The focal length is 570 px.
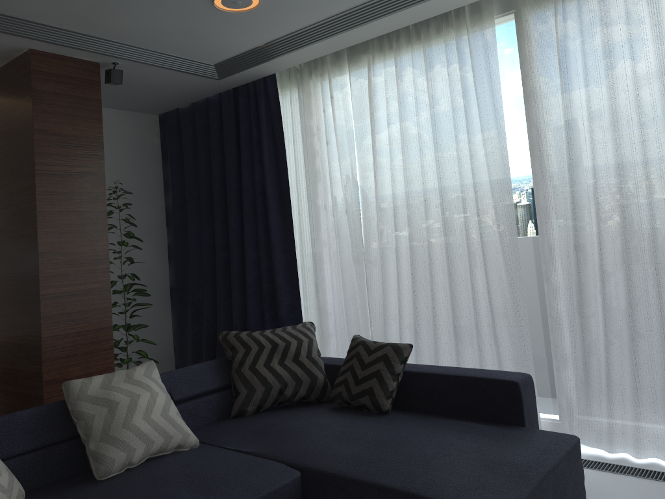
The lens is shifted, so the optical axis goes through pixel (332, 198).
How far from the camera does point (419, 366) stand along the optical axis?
3.07 meters

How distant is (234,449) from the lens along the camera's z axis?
2626 mm

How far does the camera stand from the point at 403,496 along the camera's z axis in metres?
2.05

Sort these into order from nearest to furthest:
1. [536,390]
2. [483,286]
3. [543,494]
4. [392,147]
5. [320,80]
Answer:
[543,494], [536,390], [483,286], [392,147], [320,80]

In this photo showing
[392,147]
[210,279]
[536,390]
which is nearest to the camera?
[536,390]

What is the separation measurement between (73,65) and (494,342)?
3175 millimetres

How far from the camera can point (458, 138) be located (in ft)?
11.7

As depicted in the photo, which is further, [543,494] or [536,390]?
[536,390]

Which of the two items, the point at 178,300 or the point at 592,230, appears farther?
the point at 178,300

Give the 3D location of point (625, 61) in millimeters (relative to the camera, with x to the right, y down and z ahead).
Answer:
(1509, -704, 2952)

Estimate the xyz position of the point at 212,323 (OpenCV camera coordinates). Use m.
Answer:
(-1.04, 1.08, 4.94)

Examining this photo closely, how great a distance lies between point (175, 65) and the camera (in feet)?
13.3

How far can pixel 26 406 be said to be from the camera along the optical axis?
3.51 meters

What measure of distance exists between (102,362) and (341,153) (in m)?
2.12

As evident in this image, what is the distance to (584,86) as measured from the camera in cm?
304

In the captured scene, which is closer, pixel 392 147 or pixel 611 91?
pixel 611 91

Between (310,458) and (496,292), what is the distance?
1543mm

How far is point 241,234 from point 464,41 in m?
2.34

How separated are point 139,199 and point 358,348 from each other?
2.88 metres

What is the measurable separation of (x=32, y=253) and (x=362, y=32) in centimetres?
247

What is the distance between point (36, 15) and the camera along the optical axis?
10.1 ft

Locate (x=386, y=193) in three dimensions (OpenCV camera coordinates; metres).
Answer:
(0.37, -0.03, 3.91)

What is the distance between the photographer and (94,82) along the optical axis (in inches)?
151
